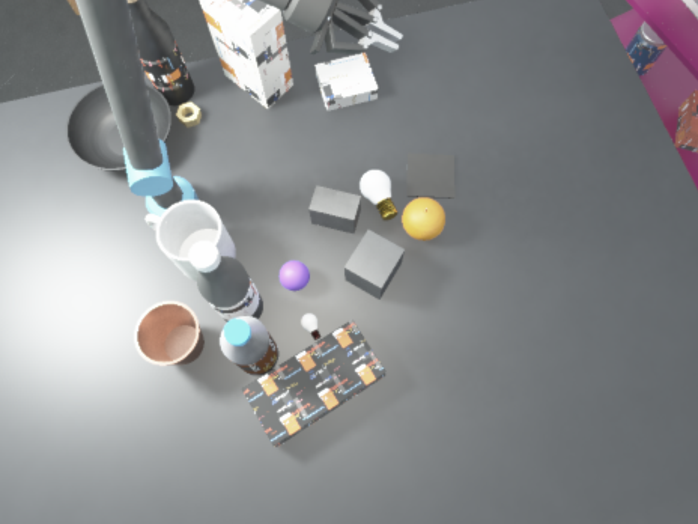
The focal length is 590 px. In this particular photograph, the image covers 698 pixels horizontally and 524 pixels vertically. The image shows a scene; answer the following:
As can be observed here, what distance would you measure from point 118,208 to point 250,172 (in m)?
0.206

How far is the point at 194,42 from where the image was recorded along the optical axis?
1.961 m

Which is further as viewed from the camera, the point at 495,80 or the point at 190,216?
the point at 495,80

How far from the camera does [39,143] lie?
0.942m

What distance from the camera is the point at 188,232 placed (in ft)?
2.872

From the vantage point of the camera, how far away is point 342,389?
77.7 centimetres

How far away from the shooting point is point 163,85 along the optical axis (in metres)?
0.907

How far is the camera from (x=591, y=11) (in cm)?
101.1

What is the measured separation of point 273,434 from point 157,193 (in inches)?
13.78

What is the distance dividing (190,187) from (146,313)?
0.207 m

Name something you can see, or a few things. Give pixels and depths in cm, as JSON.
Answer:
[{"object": "box", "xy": [313, 383], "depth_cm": 78.0}, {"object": "block", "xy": [334, 210], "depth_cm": 83.9}, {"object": "bottle", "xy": [248, 345], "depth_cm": 70.0}]

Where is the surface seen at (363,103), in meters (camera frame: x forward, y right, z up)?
(0.958, 0.023, 0.259)

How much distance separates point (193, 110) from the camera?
37.35 inches

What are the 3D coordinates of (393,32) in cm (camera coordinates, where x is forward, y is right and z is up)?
(66.9, 5.1, 26.3)

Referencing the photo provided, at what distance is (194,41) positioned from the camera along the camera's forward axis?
196.3 cm

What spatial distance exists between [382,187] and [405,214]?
0.054 metres
